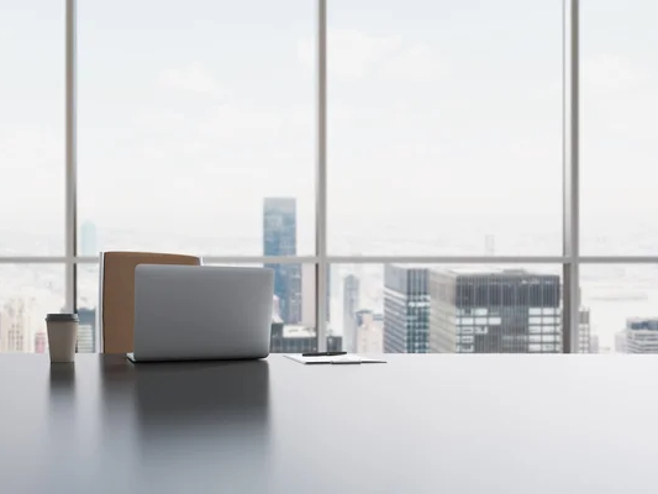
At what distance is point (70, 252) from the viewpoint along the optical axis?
15.8 ft

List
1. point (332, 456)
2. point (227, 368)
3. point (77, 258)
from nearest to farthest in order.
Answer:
point (332, 456)
point (227, 368)
point (77, 258)

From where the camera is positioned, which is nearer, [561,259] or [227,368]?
[227,368]

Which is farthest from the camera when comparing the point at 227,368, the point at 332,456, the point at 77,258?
the point at 77,258

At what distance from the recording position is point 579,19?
498 centimetres

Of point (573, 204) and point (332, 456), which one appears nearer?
point (332, 456)

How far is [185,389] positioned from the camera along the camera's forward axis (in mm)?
1858

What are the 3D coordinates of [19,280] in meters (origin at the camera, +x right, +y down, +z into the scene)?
(-1.80, 0.20, 4.86)

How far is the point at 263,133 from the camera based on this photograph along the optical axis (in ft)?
16.2

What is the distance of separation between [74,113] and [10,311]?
4.00 feet

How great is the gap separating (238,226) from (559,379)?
10.3 feet

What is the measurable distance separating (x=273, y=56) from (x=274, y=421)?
149 inches

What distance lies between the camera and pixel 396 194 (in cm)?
499

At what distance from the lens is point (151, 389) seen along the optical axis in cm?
186

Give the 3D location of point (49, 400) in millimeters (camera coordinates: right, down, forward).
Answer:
(-563, 310, 1687)

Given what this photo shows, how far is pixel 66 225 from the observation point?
15.8 feet

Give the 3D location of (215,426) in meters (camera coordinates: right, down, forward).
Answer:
(-0.19, 0.30, 1.40)

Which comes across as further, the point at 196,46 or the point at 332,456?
the point at 196,46

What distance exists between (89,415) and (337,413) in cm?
45

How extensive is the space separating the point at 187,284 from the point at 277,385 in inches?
24.3

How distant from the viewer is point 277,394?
1787 mm

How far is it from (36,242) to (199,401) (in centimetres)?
348

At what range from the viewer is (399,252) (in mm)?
4977
